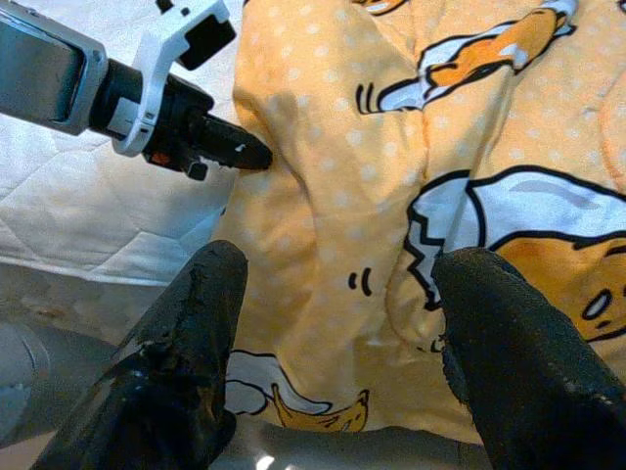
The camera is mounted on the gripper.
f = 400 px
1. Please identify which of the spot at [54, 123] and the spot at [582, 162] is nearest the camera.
the spot at [54, 123]
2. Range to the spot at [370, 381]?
~42.1 centimetres
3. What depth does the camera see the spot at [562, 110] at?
~32.4 centimetres
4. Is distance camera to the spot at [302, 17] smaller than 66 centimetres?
yes
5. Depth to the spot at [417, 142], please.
~28.4 centimetres
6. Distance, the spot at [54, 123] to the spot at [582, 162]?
~36.2 centimetres
